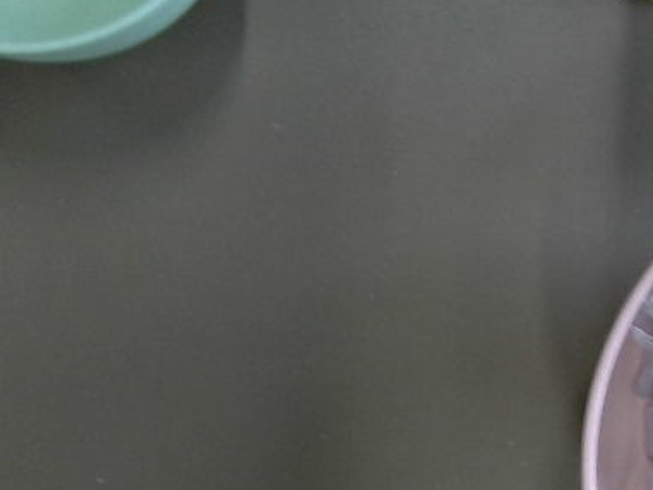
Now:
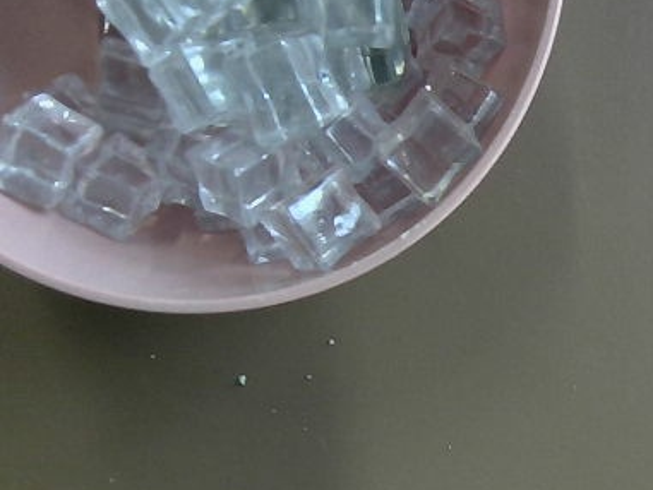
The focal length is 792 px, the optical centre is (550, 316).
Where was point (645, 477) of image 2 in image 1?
out of view
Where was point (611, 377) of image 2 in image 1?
out of view
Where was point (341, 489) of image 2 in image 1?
out of view
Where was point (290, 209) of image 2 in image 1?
out of view
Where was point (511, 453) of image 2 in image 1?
out of view
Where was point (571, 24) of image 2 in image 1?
out of view
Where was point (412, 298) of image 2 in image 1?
out of view
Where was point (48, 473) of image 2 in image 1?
out of view
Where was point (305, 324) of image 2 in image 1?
out of view
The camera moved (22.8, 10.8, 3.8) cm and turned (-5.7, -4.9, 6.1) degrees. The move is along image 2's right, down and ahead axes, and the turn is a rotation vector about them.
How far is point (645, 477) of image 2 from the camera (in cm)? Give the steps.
Match in image 1: out of view, so can't triangulate
Estimated depth ≈ 31.7 cm
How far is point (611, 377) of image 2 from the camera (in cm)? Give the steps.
Match in image 1: out of view, so can't triangulate
Estimated depth ≈ 31.3 cm
